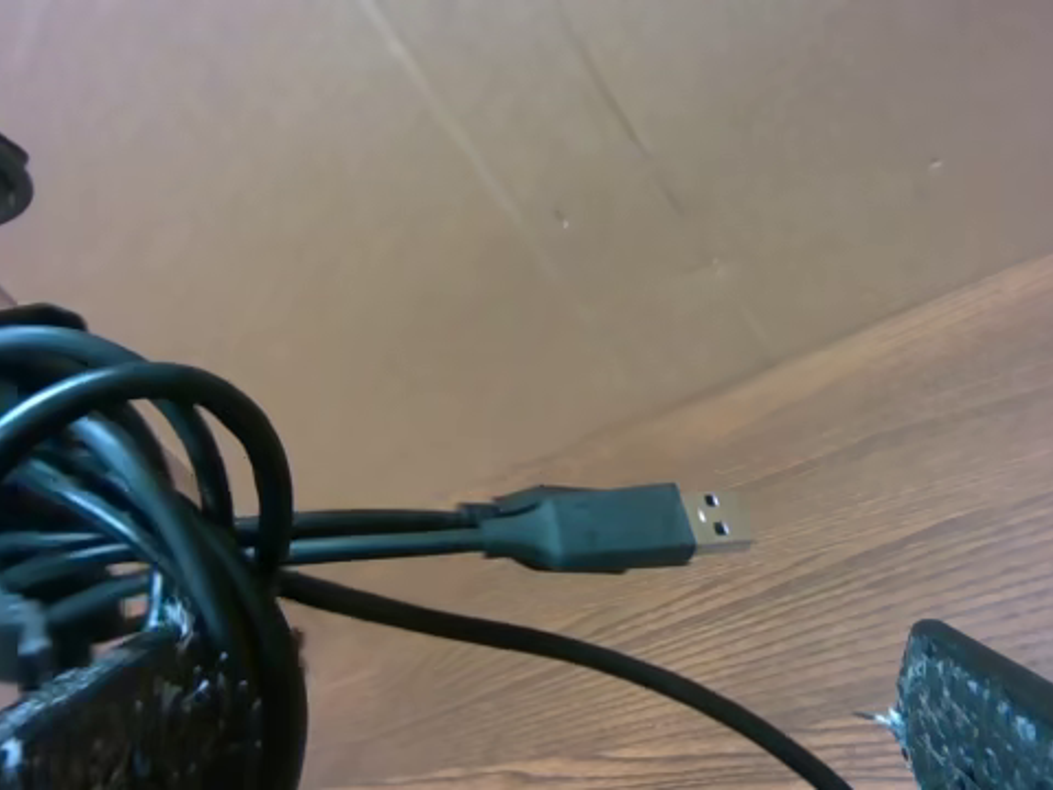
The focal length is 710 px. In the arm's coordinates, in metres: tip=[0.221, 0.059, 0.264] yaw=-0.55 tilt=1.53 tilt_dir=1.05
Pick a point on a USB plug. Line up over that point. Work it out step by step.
USB plug: pixel (624, 527)
Where the gripper would land: below the picture
Offset right in the picture: about 0.007 m
Offset up in the picture: about 0.027 m
Picture right, in the arm's axes = (cos(yaw), sin(yaw)) = (cos(-0.55), sin(-0.55)) = (0.853, -0.523)
Picture up, in the arm's axes = (-sin(yaw), cos(yaw)) = (0.523, 0.853)
Move = offset right * picture right + offset up * picture up = 0.007 * (0.853, -0.523) + 0.027 * (0.523, 0.853) = (0.020, 0.019) m
Goal = tip + move = (0.221, 0.059) + (0.020, 0.019) = (0.241, 0.078) m
Length of the move = sqrt(0.020^2 + 0.019^2) = 0.028 m
Already lined up (within 0.02 m)? 0.028 >= 0.02, so no
